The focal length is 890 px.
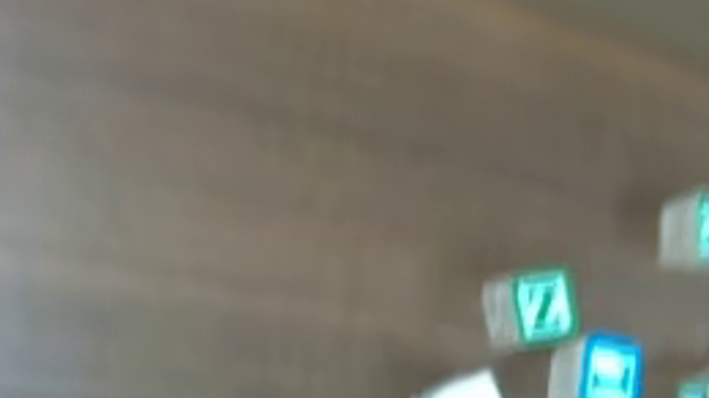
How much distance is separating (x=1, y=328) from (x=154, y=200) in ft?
0.26

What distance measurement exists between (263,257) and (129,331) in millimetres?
65

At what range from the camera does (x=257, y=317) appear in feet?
1.27

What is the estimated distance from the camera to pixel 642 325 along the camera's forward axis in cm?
43.3

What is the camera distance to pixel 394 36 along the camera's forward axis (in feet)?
1.44

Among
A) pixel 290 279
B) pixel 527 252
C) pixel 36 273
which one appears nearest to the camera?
pixel 36 273

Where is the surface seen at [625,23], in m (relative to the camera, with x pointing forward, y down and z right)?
(0.462, -0.090, 0.141)

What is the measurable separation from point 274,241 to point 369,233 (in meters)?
0.04

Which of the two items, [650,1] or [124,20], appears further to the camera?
[650,1]

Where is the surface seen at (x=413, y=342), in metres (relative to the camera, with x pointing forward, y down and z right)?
(0.401, 0.066, 0.027)

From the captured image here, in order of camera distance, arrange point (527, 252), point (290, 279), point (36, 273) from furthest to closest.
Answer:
point (527, 252)
point (290, 279)
point (36, 273)

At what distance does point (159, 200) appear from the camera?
38.9cm

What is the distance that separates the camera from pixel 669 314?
0.44m

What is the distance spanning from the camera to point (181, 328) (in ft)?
1.24

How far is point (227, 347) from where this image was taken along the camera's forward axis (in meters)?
0.38

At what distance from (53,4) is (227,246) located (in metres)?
0.13

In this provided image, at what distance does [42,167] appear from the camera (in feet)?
1.25

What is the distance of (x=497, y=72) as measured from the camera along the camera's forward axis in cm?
44.8

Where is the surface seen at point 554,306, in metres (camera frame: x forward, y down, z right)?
(0.388, 0.048, 0.090)

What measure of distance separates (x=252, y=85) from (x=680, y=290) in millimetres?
236

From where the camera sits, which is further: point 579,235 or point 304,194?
point 579,235

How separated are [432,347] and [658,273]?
13.0 cm
